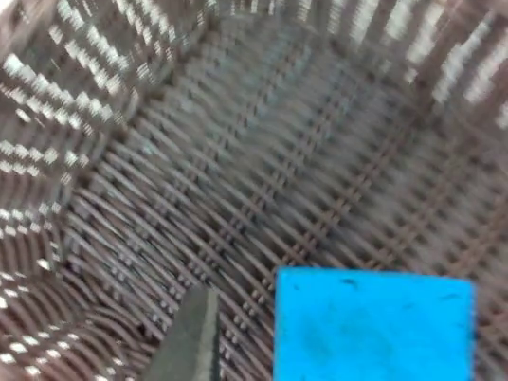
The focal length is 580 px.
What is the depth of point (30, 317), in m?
0.191
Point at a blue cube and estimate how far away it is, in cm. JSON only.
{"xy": [349, 324], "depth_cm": 15.6}
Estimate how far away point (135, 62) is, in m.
0.218
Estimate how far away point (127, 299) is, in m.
0.213
